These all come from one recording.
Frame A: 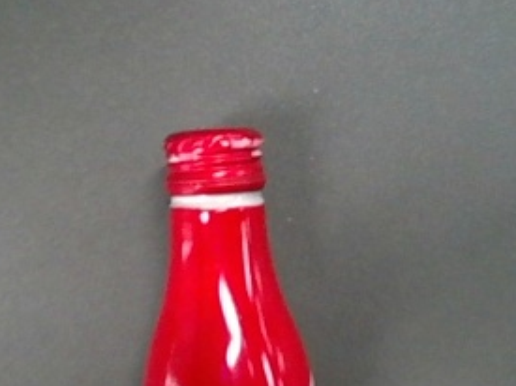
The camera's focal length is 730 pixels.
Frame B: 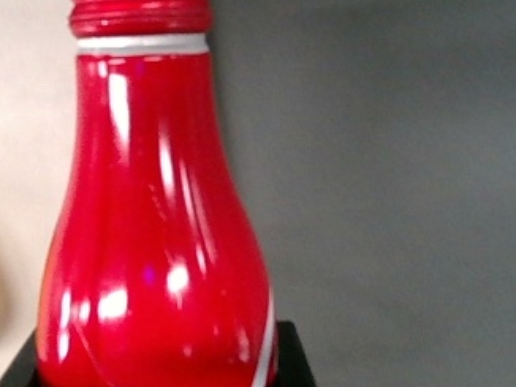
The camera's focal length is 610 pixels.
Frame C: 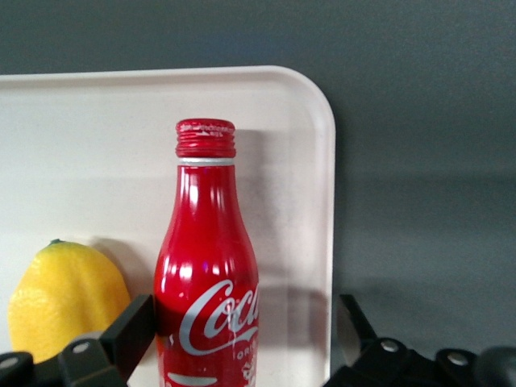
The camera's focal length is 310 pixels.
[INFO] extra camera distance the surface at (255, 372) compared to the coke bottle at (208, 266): 0.02 m
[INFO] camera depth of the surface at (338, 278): 0.18 m
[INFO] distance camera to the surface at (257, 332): 0.15 m
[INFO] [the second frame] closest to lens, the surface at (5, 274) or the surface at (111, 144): the surface at (111, 144)
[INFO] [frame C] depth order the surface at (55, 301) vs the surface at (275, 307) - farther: the surface at (275, 307)
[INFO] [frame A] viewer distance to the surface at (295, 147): 0.23 m
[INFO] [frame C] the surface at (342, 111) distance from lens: 0.17 m
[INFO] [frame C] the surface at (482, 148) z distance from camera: 0.17 m
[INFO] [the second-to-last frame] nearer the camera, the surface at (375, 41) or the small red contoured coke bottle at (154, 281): the small red contoured coke bottle at (154, 281)
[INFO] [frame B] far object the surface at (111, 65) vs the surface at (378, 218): the surface at (378, 218)
